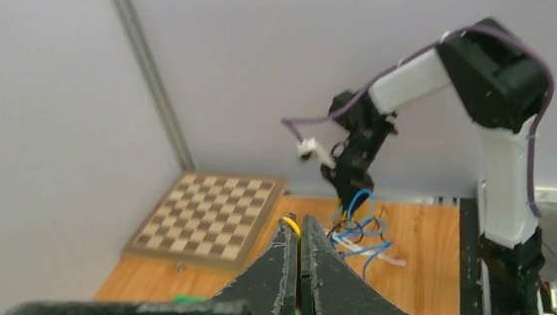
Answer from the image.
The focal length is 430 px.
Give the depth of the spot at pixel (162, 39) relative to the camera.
962 millimetres
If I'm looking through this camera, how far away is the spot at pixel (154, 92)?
1032 millimetres
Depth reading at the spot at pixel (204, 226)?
946 millimetres
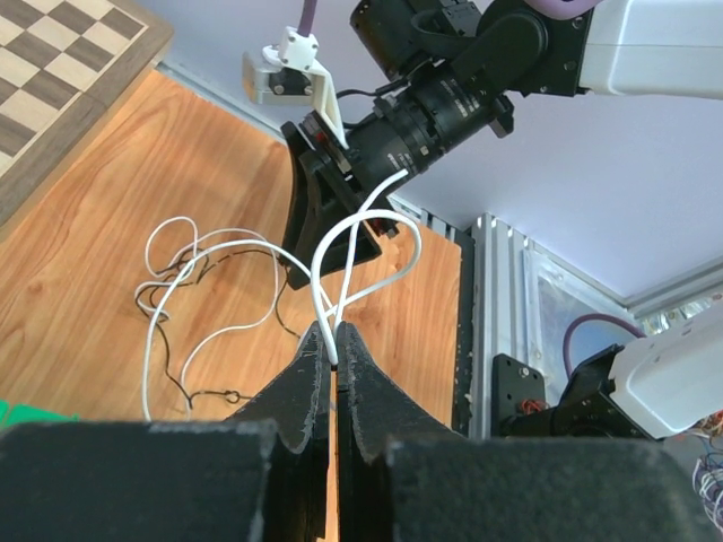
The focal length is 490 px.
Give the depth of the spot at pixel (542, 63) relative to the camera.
291 millimetres
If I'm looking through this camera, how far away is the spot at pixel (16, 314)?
314 millimetres
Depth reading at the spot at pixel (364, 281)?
497 millimetres
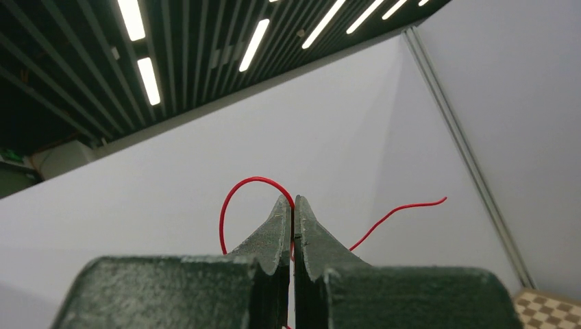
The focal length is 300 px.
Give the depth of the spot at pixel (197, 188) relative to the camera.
668 millimetres
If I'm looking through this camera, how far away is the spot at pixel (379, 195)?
832 millimetres
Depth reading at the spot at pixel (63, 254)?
566 millimetres
